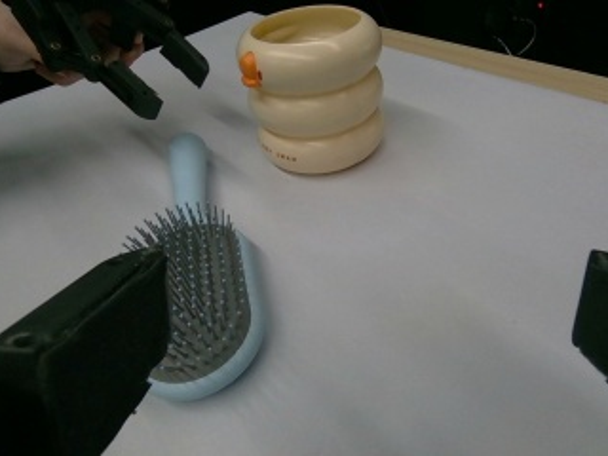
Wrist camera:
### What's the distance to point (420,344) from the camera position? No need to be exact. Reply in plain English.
Judging by eye, point (420,344) is 20 cm from the camera.

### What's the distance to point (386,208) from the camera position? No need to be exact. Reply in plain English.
The estimated depth of point (386,208) from the camera is 28 cm.

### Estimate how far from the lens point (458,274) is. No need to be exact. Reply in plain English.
The z-distance from the camera to point (458,274) is 23 cm.

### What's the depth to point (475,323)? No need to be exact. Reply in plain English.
The distance from the camera to point (475,323) is 21 cm.

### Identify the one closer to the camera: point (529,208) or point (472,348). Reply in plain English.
From the camera's viewpoint, the closer of point (529,208) and point (472,348) is point (472,348).

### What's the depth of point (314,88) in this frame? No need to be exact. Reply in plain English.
Point (314,88) sits 27 cm from the camera.

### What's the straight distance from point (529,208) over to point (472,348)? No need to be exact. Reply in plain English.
Straight-line distance, point (529,208) to point (472,348): 12 cm.

